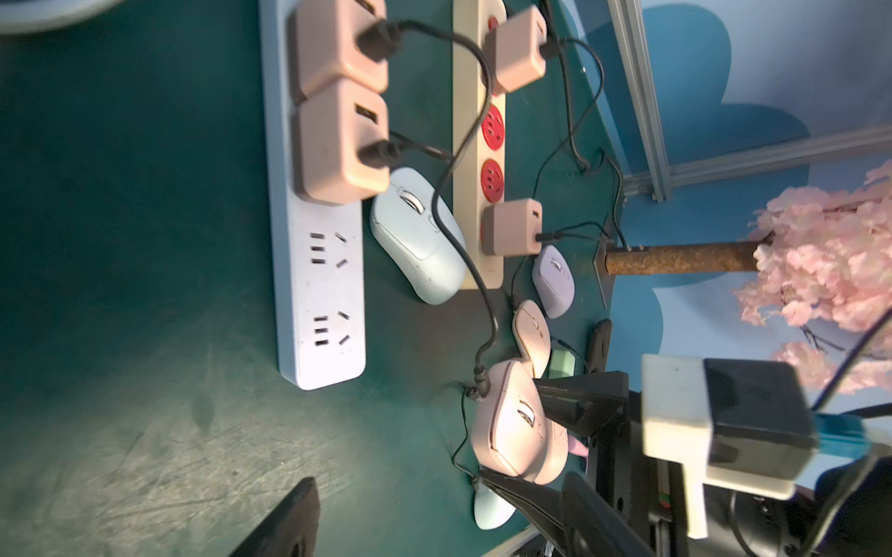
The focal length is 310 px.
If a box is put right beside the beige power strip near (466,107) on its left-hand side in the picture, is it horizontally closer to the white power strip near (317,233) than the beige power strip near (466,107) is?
Yes

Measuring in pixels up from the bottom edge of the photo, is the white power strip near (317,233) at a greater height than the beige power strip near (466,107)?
No

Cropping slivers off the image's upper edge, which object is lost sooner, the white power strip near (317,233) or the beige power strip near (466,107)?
The beige power strip

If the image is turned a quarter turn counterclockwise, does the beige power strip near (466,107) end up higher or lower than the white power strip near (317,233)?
Higher

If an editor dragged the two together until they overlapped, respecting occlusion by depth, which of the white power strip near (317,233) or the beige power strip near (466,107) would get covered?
The beige power strip

